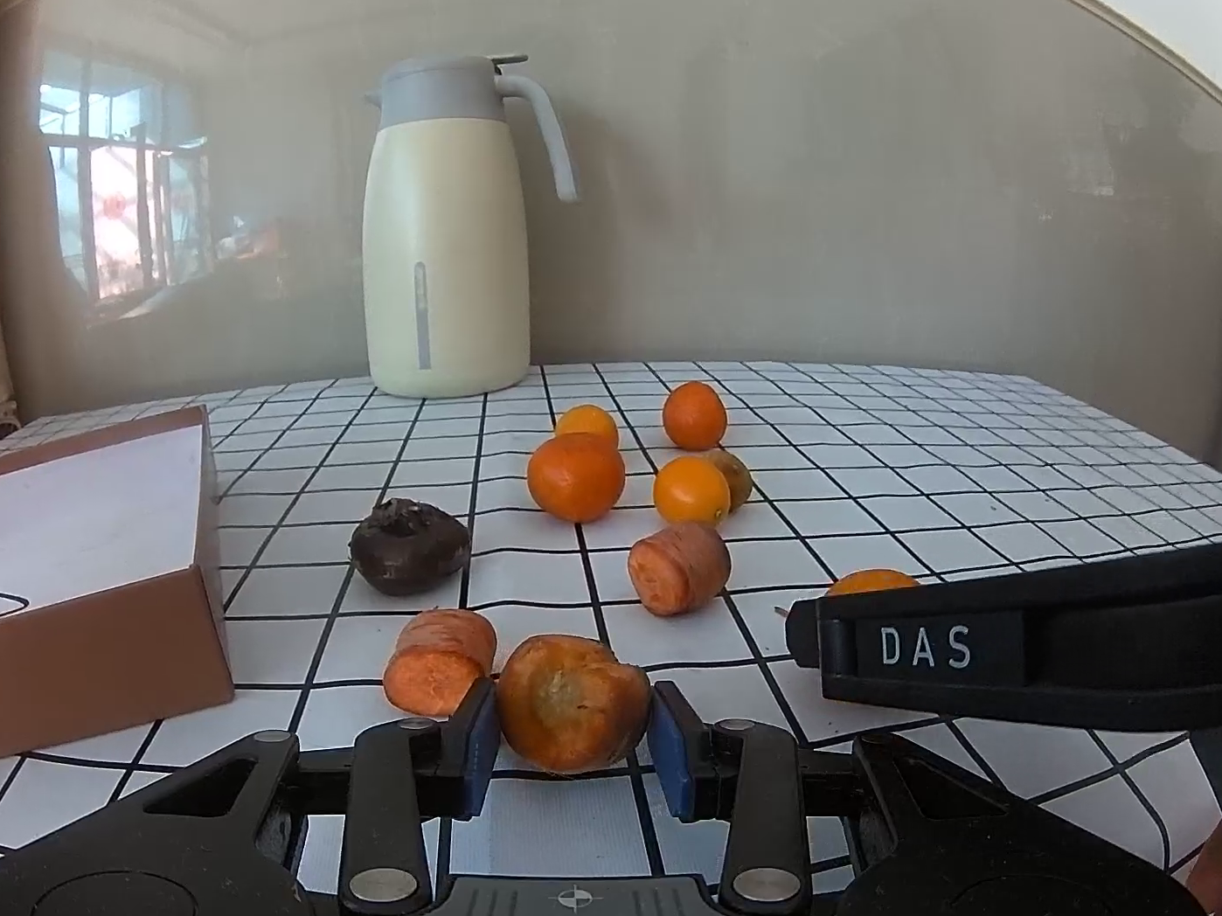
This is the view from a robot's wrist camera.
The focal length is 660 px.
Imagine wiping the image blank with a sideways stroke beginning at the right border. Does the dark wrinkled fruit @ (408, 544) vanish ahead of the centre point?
No.
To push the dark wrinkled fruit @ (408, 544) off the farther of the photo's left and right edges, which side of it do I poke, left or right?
Left.
